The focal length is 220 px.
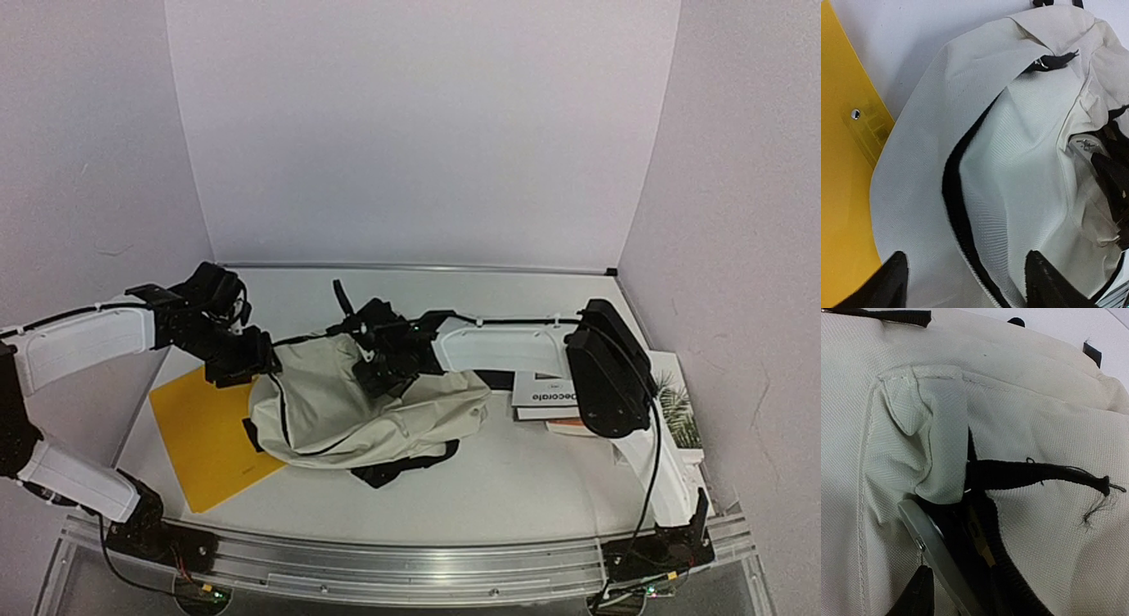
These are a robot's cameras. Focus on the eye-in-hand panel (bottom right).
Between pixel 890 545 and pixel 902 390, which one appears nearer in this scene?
pixel 902 390

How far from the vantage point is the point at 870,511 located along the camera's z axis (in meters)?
0.100

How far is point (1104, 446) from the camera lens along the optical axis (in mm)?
110

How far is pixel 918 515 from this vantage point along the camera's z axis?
0.086 m

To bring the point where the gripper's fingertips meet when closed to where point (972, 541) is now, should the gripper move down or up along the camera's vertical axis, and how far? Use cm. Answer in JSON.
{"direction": "up", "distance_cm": 2.0}

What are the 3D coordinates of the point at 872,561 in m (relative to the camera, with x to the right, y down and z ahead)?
(-0.052, 0.051, 0.097)

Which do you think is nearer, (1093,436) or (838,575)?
(838,575)

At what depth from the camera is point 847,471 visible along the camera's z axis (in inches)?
3.66

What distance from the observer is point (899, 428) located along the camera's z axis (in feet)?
0.270

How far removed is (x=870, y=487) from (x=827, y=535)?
3.5 centimetres

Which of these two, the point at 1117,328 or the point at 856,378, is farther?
the point at 1117,328

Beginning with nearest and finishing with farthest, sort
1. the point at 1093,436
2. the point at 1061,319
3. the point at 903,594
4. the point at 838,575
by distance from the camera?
the point at 903,594, the point at 838,575, the point at 1093,436, the point at 1061,319

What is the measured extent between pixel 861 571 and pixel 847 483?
47 millimetres

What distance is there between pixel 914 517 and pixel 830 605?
76mm

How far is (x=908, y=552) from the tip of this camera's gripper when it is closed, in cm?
3.4

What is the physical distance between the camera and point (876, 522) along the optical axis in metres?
0.101

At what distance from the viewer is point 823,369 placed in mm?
77

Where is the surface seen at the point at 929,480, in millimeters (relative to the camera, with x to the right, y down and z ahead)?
(-17, 7, 81)

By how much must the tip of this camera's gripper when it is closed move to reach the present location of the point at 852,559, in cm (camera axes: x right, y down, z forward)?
(-6.0, -0.1, 0.1)

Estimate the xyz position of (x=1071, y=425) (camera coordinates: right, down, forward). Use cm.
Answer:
(5.6, -2.1, 11.8)

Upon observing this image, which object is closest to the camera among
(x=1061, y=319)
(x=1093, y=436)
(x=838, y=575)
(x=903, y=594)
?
(x=903, y=594)

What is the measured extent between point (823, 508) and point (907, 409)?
6.6 centimetres

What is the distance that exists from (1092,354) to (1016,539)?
0.725 feet

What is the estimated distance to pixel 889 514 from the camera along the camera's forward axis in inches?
4.00

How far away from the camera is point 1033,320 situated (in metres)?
0.203

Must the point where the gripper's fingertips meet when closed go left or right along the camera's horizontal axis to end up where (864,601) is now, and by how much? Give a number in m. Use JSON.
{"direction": "left", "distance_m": 0.056}

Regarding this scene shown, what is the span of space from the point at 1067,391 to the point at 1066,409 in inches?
0.85
